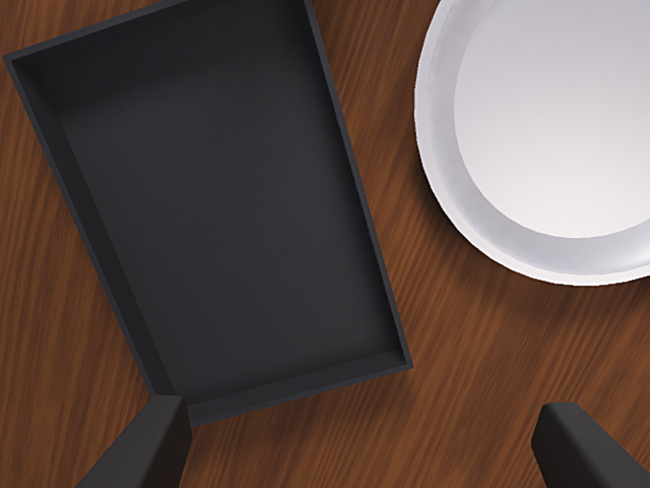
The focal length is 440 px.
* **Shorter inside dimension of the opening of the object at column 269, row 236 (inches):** 4
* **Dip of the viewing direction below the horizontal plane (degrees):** 77
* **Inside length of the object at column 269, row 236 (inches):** 6
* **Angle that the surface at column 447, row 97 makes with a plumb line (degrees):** 63
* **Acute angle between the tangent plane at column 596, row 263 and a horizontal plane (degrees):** 40
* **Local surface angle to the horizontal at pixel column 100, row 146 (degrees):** 0
